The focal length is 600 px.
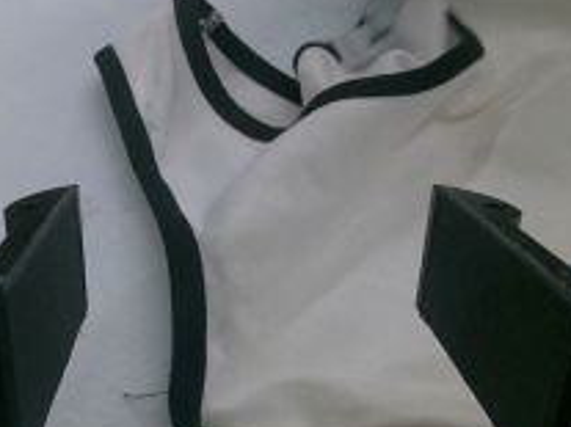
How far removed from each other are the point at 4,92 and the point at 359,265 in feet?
0.534

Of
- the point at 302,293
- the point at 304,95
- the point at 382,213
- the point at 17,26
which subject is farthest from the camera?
the point at 17,26

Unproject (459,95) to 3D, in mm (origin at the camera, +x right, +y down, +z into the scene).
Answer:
(64, -45, 238)

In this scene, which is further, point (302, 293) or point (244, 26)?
point (244, 26)

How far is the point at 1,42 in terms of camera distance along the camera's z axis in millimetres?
262

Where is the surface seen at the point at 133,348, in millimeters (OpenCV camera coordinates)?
(-44, 39, 167)

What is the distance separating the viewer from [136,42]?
246mm

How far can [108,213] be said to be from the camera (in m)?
0.199

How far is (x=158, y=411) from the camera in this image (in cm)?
15.6

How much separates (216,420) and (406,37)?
6.87 inches

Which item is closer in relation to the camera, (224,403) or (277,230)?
(224,403)

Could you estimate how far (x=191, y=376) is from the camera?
15.9 centimetres

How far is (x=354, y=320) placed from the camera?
179mm

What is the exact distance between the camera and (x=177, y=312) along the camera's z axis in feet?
0.562

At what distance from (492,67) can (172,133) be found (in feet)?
0.419

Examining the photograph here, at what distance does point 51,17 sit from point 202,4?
78mm

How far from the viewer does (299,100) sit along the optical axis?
24.3 centimetres

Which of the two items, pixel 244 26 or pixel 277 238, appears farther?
pixel 244 26

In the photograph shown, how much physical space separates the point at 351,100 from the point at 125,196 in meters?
0.087

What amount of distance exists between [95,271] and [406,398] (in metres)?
0.099

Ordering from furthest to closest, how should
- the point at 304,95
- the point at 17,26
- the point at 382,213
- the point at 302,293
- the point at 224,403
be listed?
the point at 17,26 → the point at 304,95 → the point at 382,213 → the point at 302,293 → the point at 224,403

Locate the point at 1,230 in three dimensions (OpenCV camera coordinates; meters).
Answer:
(-0.096, 0.006, 0.191)

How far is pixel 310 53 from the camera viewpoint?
0.255 meters
